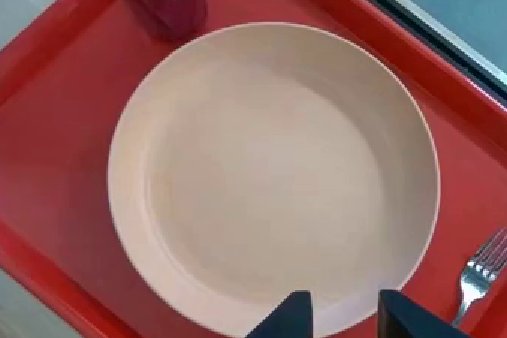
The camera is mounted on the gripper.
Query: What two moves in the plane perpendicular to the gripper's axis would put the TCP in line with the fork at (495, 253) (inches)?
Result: right: 6.0, down: 4.3
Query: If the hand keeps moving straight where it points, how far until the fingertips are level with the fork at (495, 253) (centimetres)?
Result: 28.4
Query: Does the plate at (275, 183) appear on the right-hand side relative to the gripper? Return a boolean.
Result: False
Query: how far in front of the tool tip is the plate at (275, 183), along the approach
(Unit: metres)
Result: 0.290
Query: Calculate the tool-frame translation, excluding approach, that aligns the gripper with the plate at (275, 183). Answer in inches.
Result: left: 1.3, down: 1.9
